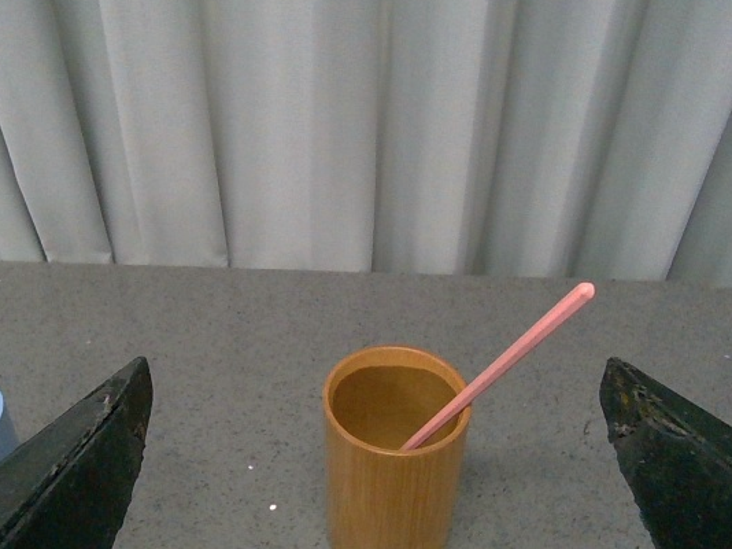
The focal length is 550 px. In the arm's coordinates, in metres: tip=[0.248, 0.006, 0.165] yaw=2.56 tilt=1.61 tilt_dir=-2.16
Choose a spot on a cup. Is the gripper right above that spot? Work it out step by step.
Cup: at (389, 496)
Going straight down, the gripper lands: below the image
Offset right in the image ≈ 0.023 m
Offset up in the image ≈ 0.117 m
Image right, in the arm's axes = (cos(yaw), sin(yaw)) = (cos(2.56), sin(2.56)) = (-0.836, 0.549)
Image up, in the arm's axes = (-sin(yaw), cos(yaw)) = (-0.549, -0.836)
Move = offset right × image right + offset up × image up = 0.023 × (-0.836, 0.549) + 0.117 × (-0.549, -0.836) = (-0.083, -0.085) m
Target = tip + move = (0.248, 0.006) + (-0.083, -0.085) = (0.165, -0.079) m
Distance to move = √((-0.083)² + (-0.085)²) = 0.119 m
Lined up (within 0.02 m)? 0.119 ≥ 0.02, so no
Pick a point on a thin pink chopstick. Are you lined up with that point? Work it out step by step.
Thin pink chopstick: at (584, 291)
Going straight down, the gripper lands: below the image
Offset right in the image ≈ 0.106 m
Offset up in the image ≈ 0.125 m
Image right, in the arm's axes = (cos(yaw), sin(yaw)) = (cos(2.56), sin(2.56)) = (-0.836, 0.549)
Image up, in the arm's axes = (-sin(yaw), cos(yaw)) = (-0.549, -0.836)
Move = offset right × image right + offset up × image up = 0.106 × (-0.836, 0.549) + 0.125 × (-0.549, -0.836) = (-0.157, -0.046) m
Target = tip + move = (0.248, 0.006) + (-0.157, -0.046) = (0.091, -0.040) m
Distance to move = √((-0.157)² + (-0.046)²) = 0.164 m
Lined up (within 0.02 m)? 0.164 ≥ 0.02, so no
